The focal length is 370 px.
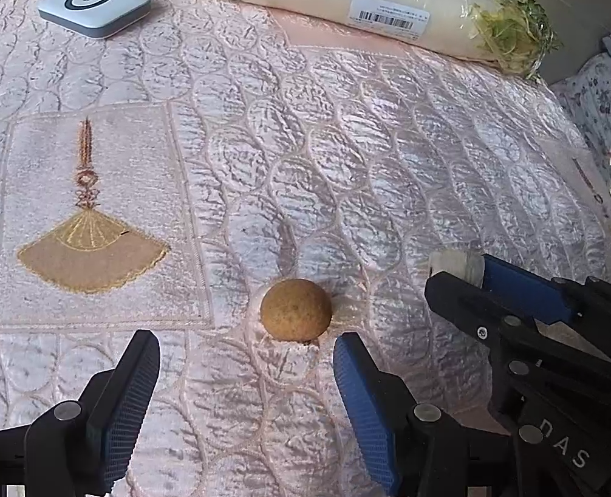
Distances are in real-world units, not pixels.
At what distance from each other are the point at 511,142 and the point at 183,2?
28.0cm

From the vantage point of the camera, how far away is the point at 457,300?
0.146 m

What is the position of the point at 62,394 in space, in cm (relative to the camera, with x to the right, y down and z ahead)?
(-9.8, 6.1, 12.3)

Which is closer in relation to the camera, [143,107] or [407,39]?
[143,107]

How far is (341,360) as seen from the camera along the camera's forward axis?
0.115 m

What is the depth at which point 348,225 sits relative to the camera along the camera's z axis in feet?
0.619

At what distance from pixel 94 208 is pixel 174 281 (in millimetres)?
56

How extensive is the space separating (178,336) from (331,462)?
0.276ft

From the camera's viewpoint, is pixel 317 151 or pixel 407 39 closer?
pixel 317 151

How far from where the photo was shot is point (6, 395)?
0.114 metres

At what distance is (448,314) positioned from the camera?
151 mm

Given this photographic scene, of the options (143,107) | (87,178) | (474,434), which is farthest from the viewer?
(143,107)

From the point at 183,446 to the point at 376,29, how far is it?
0.989ft

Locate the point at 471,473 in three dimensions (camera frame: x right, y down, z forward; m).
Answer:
(0.040, 0.050, 0.068)

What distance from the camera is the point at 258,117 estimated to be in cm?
20.3

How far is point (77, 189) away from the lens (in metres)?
0.162

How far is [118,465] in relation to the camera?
6.9 centimetres

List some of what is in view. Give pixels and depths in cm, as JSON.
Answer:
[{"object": "chunk", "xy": [453, 260], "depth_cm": 16.5}, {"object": "round brown fruit", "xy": [297, 310], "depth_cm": 14.0}]
